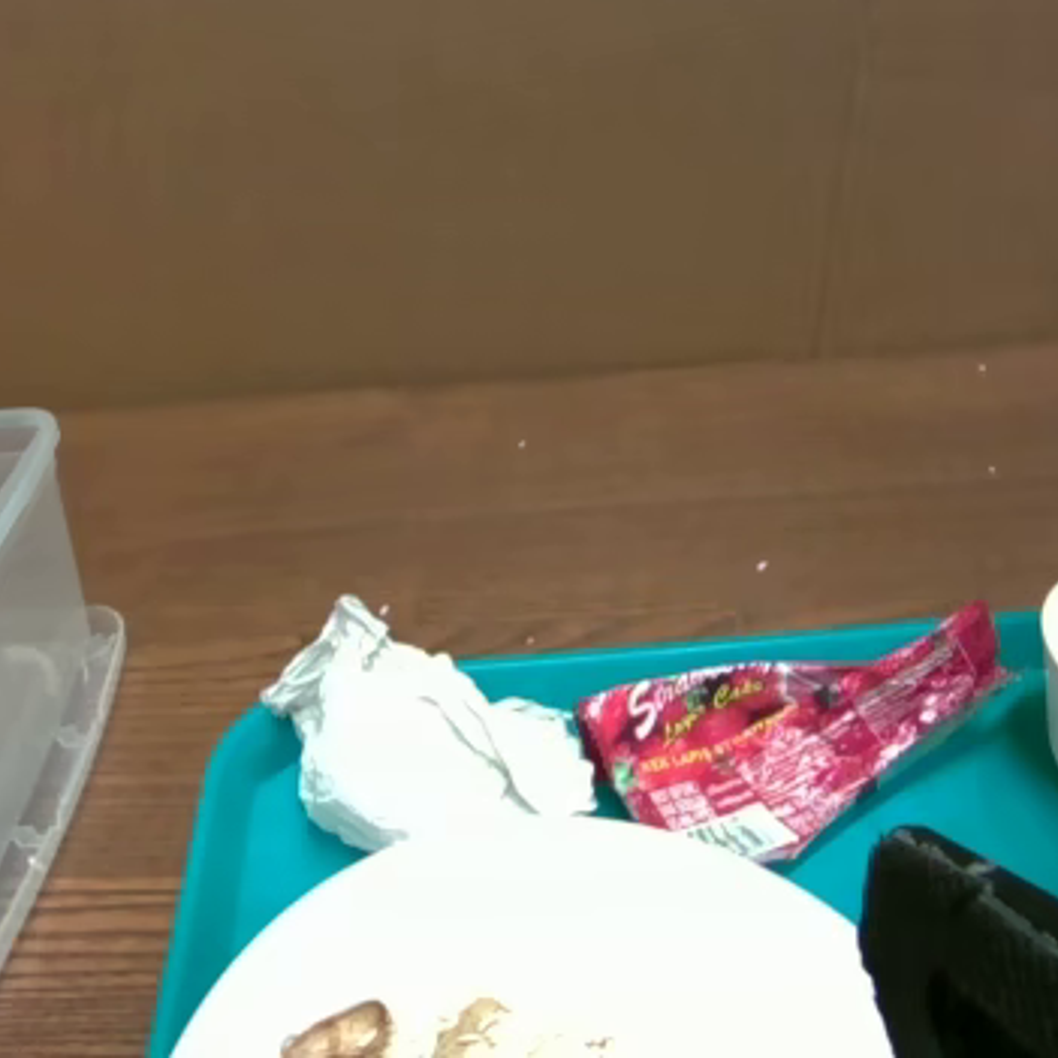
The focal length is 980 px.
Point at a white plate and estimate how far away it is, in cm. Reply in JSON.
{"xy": [589, 920], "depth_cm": 25.6}
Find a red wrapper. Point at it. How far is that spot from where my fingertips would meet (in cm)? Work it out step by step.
Where the fingertips would meet: pixel (391, 865), depth ≈ 9.5 cm
Red wrapper: pixel (743, 752), depth ≈ 30.3 cm
Forward = object depth − fingertip depth = 30.3 − 9.5 = 20.8 cm
Right of the fingertips ≈ 10.7 cm
Down from the fingertips ≈ 3.8 cm
Straight-line distance = √(forward² + right² + down²) = √(20.8² + 10.7² + 3.8²) = 23.7 cm
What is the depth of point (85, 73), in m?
0.541
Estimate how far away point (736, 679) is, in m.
0.311
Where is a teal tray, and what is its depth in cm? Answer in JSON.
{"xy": [984, 788], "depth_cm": 29.9}
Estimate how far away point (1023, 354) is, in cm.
56.8
